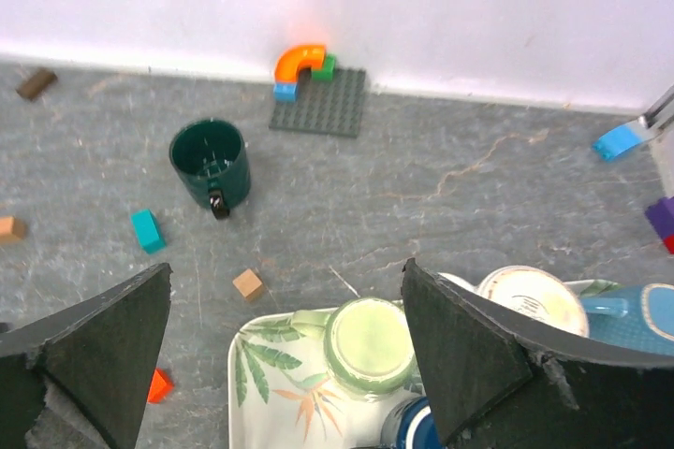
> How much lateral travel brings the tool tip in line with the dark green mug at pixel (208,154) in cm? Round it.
From here, 11cm left.
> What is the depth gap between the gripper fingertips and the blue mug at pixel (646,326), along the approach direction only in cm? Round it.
Around 6cm to go.
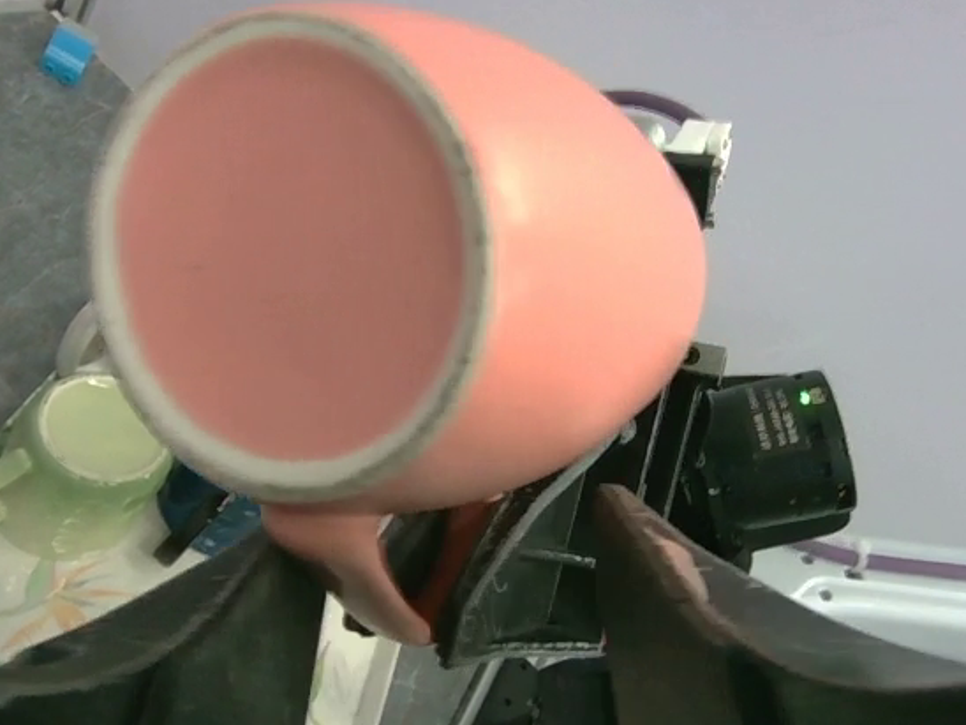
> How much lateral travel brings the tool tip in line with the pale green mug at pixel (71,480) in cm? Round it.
From here, 21cm left.
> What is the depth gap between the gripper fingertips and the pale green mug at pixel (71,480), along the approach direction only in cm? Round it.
Around 15cm to go.
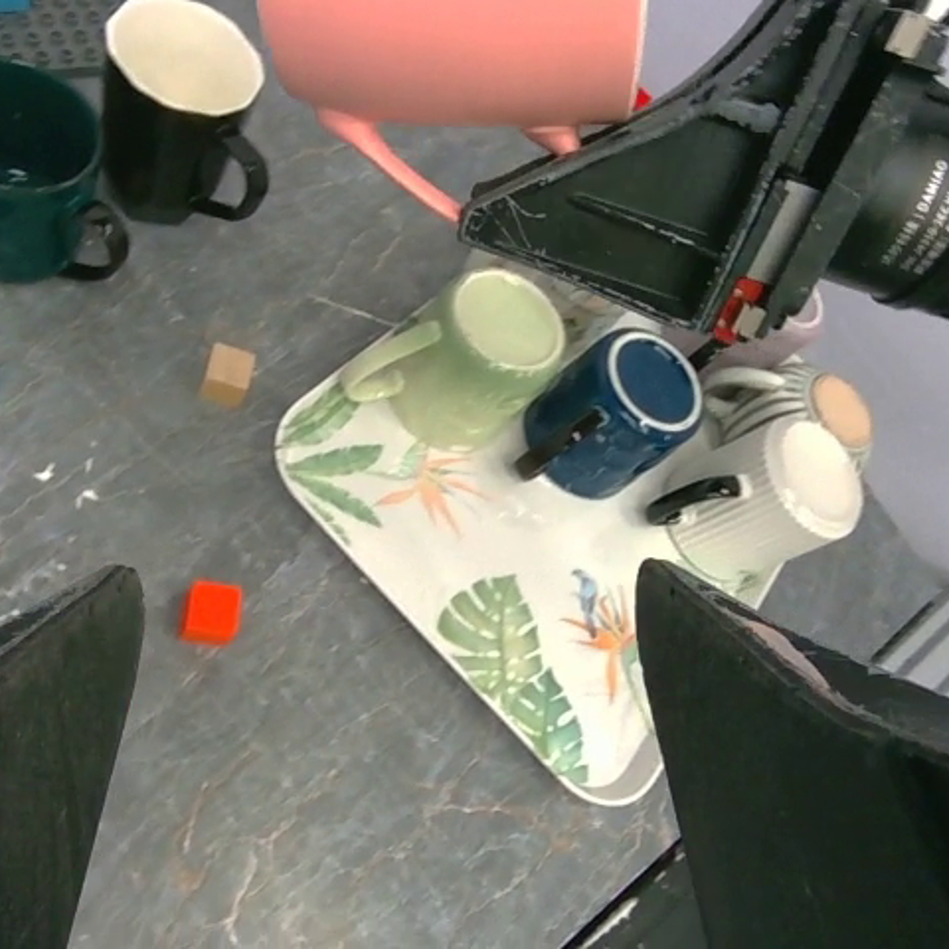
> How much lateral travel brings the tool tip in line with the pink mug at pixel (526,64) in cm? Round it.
From here, 4cm right.
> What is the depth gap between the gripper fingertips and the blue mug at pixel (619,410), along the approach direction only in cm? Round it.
Around 27cm to go.
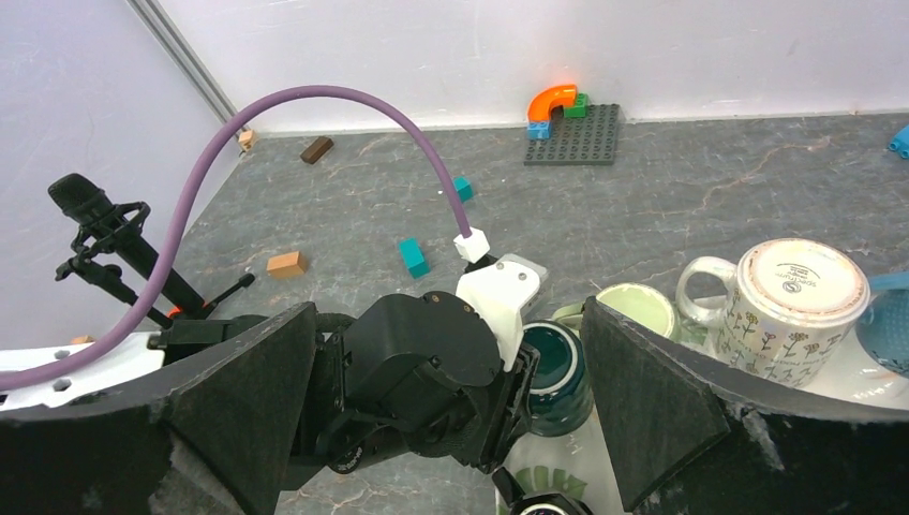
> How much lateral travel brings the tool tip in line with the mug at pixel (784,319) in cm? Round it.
From here, 25cm right.
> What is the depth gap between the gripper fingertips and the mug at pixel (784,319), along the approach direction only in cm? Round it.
Around 10cm to go.
